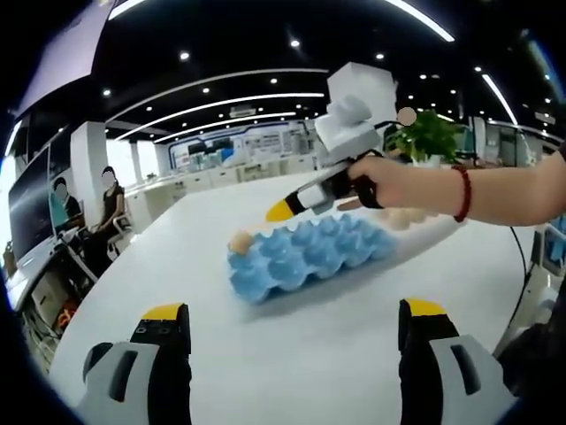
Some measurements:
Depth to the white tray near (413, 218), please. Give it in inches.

About 11.7 inches.

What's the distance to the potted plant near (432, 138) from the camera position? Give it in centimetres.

About 56.7 centimetres.

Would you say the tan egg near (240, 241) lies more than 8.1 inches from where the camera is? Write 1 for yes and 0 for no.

1

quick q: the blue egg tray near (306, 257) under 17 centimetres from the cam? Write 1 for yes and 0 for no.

0

